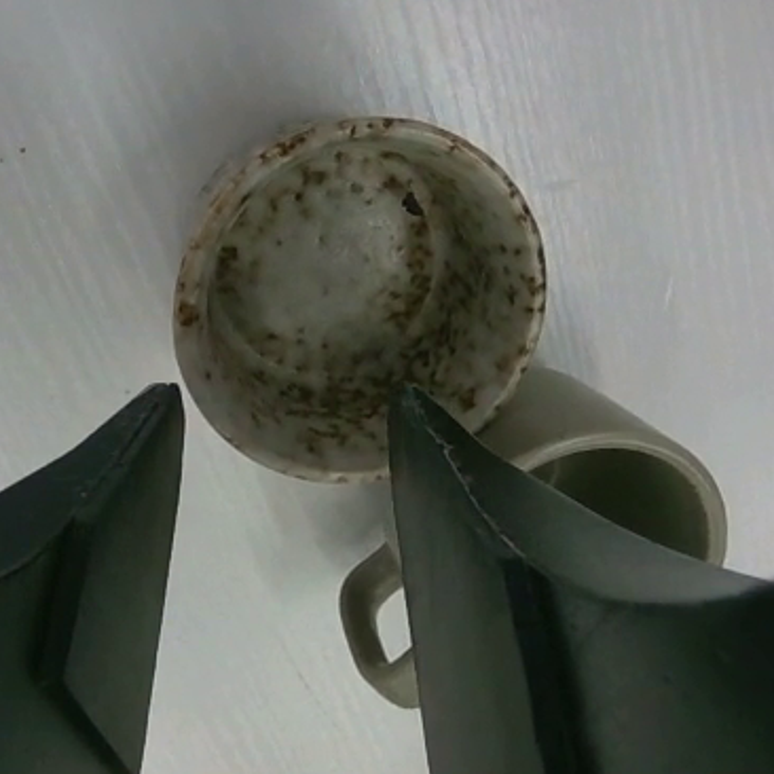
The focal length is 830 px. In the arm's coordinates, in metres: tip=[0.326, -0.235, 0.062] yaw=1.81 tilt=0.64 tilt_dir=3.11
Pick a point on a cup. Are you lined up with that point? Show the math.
Cup: at (362, 261)
Spot straight below the gripper: (253, 345)
Offset right in the image ≈ 0.026 m
Offset up in the image ≈ 0.017 m
Image right, in the arm's axes = (cos(yaw), sin(yaw)) = (cos(1.81), sin(1.81)) = (-0.237, 0.972)
Image up, in the arm's axes = (-sin(yaw), cos(yaw)) = (-0.972, -0.237)
Move = offset right × image right + offset up × image up = 0.026 × (-0.237, 0.972) + 0.017 × (-0.972, -0.237) = (-0.023, 0.021) m
New position = tip + move = (0.326, -0.235) + (-0.023, 0.021) = (0.303, -0.214) m
Distance to move = √((-0.023)² + 0.021²) = 0.031 m
Lined up (within 0.02 m)? 0.031 ≥ 0.02, so no
